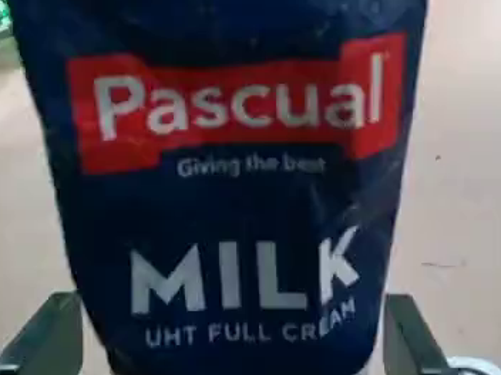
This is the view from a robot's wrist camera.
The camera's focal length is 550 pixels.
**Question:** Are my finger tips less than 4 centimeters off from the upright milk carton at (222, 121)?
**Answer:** No.

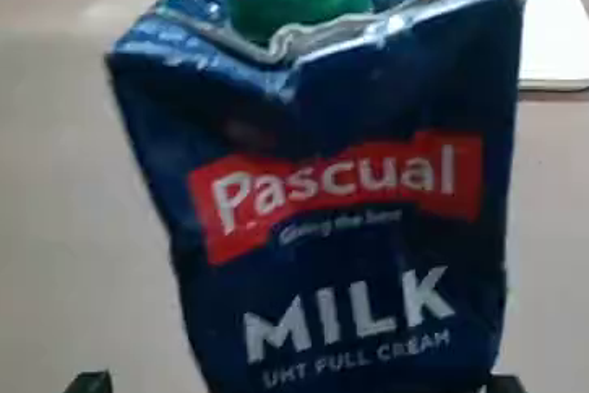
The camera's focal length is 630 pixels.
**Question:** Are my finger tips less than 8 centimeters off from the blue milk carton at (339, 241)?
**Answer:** Yes.

